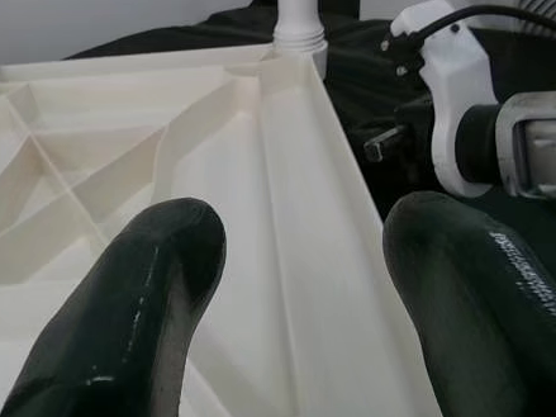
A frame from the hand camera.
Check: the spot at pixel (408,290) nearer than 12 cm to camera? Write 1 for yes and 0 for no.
1
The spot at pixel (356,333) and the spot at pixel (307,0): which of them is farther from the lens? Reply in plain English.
Ranking the spot at pixel (356,333) and the spot at pixel (307,0) by depth, the farther comes out as the spot at pixel (307,0).
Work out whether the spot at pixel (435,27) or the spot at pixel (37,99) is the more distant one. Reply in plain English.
Checking the spot at pixel (435,27) against the spot at pixel (37,99), the farther from the camera turns out to be the spot at pixel (37,99).
